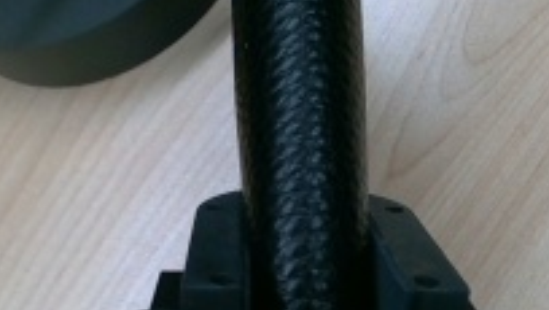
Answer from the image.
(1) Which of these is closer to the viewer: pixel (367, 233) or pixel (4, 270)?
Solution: Pixel (367, 233)
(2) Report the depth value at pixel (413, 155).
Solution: About 19.5 centimetres
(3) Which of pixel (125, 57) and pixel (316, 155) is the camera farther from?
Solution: Pixel (125, 57)
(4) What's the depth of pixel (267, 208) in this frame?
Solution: About 9.0 centimetres
